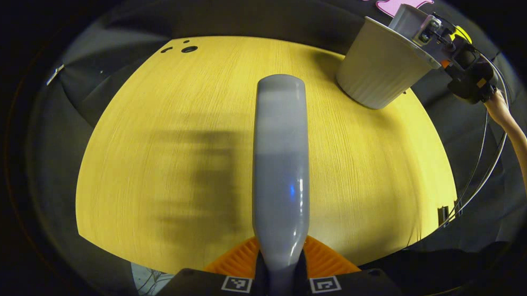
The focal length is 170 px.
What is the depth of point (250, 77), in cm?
34.8
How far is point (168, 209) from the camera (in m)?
0.199
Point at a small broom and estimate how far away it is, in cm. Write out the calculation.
Position in the image: (281, 161)
Opposite edges: (252, 210), (309, 210)
Apparent span = 309 - 252 = 57 px
Real span: about 3.8 cm
Distance from the camera = focal length * real span / apparent span = 170 * 3.8 / 57 = 11.3 cm
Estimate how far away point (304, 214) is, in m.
0.109
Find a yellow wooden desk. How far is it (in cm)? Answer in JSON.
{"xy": [165, 139], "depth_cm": 24.4}
